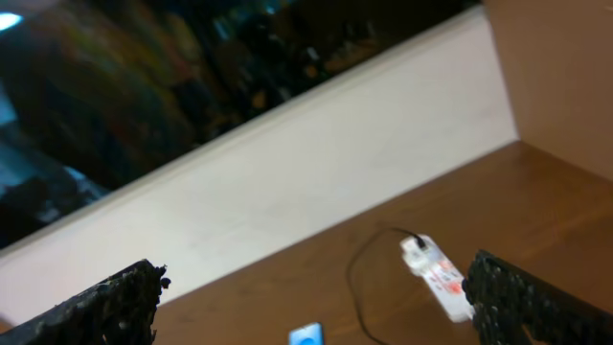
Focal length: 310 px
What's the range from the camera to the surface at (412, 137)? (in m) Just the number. 0.853
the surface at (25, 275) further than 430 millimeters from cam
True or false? True
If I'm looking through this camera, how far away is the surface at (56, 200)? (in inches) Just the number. 34.4
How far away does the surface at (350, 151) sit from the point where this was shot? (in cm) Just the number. 84.9
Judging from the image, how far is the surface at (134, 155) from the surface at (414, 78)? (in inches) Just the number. 30.6
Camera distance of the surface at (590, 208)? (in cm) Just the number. 61.3
